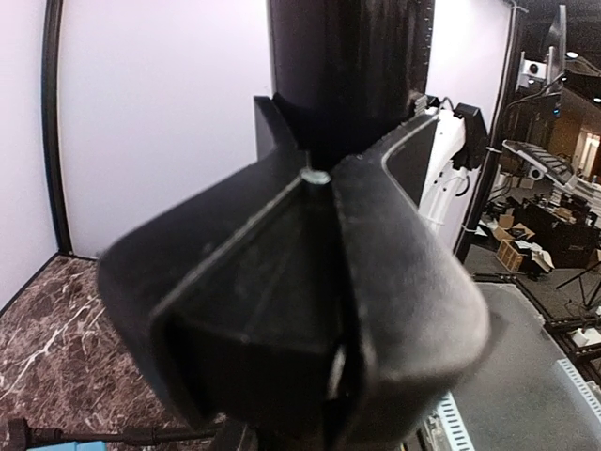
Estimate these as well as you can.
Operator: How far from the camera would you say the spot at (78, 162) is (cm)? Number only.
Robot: 62.9
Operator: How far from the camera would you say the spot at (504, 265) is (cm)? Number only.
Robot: 261.3
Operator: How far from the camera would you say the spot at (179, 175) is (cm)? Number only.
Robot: 65.4
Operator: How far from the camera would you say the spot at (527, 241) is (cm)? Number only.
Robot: 277.2
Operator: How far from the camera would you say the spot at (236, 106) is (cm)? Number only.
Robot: 59.7
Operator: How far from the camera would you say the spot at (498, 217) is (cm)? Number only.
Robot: 336.9
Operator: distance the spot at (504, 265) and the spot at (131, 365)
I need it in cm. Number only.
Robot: 316.2
